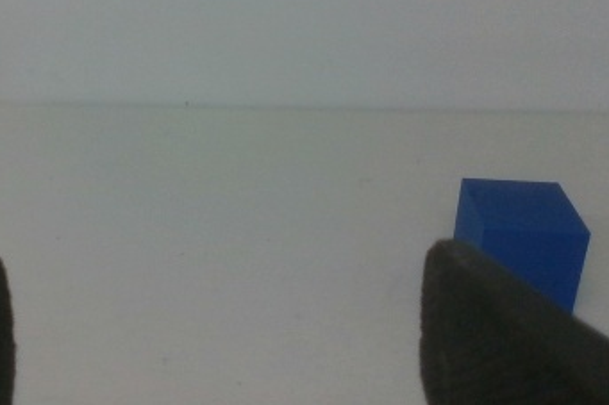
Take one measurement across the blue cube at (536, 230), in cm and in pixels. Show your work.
True size ≈ 7.0 cm
Edge pixels: (462, 182), (583, 261)
Apparent size = √((583 - 462)² + (261 - 182)²) = 145 px
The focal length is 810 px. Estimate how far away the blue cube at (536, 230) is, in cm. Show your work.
Depth = focal length · true size / apparent size = 810 · 7.0 / 145 = 39.1 cm
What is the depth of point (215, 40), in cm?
64.8
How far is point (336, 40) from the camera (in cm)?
64.0
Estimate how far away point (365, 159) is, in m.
0.584
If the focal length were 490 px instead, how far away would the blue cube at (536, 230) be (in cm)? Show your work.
Depth = focal length · true size / apparent size = 490 · 7.0 / 145 = 23.7 cm
